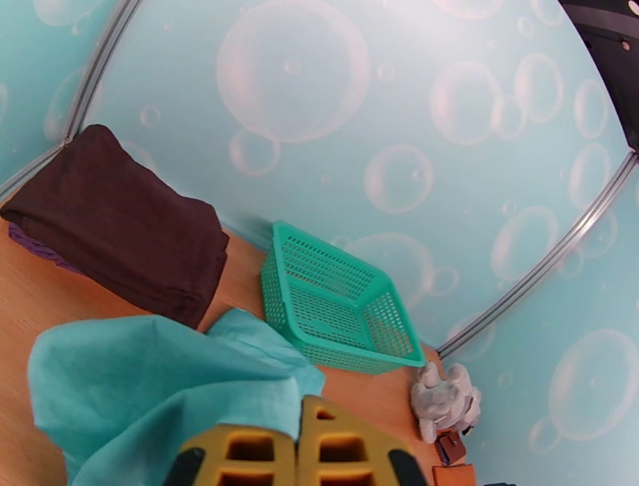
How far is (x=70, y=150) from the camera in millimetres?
448

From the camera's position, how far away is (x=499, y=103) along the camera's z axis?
0.572 meters

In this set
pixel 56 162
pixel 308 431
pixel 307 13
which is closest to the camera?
pixel 308 431

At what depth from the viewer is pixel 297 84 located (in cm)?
57.4

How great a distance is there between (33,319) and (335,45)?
641 mm

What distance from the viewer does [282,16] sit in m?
0.498

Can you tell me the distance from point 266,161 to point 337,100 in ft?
0.614

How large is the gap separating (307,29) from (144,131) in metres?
0.381

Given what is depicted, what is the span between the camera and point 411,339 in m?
0.654

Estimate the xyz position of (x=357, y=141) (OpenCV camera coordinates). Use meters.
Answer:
(0.115, -0.203, 0.636)

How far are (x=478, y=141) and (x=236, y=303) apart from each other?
23.34 inches

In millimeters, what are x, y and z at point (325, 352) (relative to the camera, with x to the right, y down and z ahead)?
(42, 173, 524)

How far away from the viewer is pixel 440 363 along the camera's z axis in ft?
2.949

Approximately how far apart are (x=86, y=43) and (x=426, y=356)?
1.108 metres

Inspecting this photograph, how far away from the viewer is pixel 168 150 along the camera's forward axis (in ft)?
2.100

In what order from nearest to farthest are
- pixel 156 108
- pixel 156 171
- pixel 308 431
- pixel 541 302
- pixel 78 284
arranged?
pixel 308 431 → pixel 78 284 → pixel 156 108 → pixel 156 171 → pixel 541 302

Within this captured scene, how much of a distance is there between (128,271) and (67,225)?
0.109 meters

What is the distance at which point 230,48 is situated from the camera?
0.530 m

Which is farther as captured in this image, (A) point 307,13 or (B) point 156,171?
(B) point 156,171

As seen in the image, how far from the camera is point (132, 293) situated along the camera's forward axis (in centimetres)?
40.0

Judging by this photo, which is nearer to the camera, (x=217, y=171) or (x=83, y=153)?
(x=83, y=153)

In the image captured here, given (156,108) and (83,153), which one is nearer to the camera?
(83,153)

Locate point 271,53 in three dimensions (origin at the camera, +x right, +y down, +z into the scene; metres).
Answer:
(-0.050, -0.348, 0.540)
